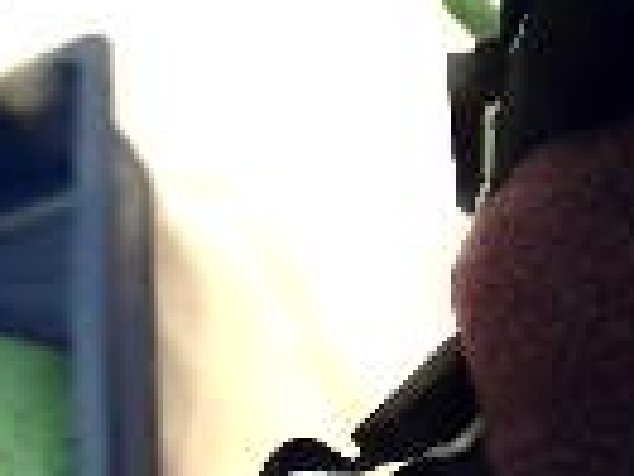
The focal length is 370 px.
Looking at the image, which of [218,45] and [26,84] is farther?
[218,45]

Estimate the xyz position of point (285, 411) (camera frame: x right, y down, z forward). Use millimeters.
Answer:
(-11, 89, 192)

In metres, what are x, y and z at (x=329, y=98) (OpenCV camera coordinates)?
(0.014, -0.089, 0.261)

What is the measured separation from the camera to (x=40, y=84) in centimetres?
15.2

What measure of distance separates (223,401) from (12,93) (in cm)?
20.2

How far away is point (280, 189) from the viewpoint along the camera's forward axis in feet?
0.771

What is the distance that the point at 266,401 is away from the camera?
192mm

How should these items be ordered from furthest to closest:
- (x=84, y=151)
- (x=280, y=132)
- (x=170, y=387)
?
(x=280, y=132), (x=170, y=387), (x=84, y=151)

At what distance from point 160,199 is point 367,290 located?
0.440 feet

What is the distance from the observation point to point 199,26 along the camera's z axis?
0.925ft

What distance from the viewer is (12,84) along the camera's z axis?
0.144 m

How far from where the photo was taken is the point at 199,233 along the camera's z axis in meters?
0.224

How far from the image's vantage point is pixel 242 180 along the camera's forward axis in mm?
236

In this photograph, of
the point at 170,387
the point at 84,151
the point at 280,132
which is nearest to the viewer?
the point at 84,151

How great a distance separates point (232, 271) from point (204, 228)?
3.3 centimetres

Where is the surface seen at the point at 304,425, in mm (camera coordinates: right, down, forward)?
(1, 95, 191)

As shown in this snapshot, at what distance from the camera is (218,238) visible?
0.730 feet

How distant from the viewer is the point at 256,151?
0.798 feet

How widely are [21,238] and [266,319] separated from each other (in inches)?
7.13

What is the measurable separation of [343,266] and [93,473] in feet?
0.541

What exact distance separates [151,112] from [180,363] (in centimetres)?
17.6

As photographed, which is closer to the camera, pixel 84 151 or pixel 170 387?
pixel 84 151

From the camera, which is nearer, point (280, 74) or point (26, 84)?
point (26, 84)
